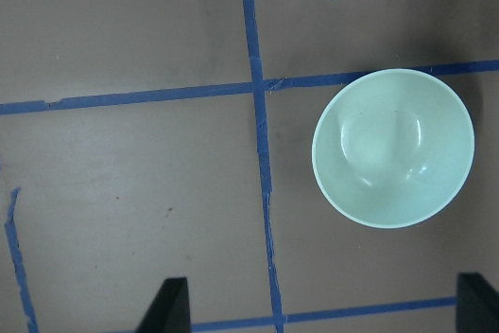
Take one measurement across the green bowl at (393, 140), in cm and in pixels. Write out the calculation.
Real size ≈ 13.5 cm
Edges: (312, 148), (473, 148)
Apparent size = 473 - 312 = 161 px
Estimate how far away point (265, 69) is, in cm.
39.9
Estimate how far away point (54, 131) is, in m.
0.401
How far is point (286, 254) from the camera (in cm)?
44.1
